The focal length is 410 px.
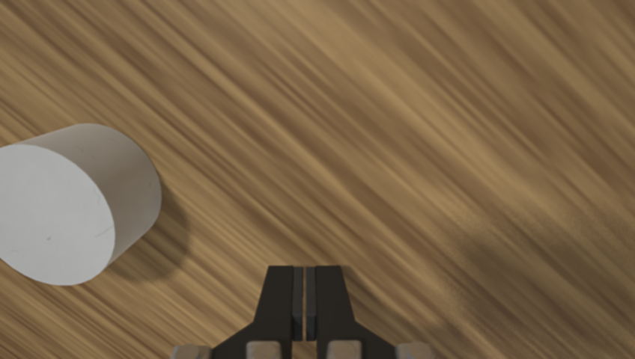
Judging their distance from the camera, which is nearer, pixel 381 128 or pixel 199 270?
pixel 381 128

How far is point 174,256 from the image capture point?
0.12 metres

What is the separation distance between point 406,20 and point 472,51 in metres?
0.02

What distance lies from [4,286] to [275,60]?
0.12 metres

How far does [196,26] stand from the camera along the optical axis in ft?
0.33

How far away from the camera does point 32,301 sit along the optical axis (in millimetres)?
136

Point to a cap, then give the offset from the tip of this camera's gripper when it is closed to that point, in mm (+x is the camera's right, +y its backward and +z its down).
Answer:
(74, 202), offset (-52, 17, -21)

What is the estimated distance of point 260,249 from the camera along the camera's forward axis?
11.8cm

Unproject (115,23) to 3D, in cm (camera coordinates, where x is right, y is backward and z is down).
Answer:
(-5.0, -10.1, -3.8)

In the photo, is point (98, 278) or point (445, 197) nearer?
point (445, 197)

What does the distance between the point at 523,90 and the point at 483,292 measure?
0.180 feet

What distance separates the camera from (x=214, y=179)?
0.11 metres

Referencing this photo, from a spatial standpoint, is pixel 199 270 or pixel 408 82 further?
pixel 199 270

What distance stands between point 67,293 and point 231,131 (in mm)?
80

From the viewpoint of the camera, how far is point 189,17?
99 mm

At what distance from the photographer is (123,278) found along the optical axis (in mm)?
128

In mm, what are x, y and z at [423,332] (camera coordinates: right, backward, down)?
(31, -120, 45)

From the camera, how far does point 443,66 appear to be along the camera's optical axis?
3.74 inches
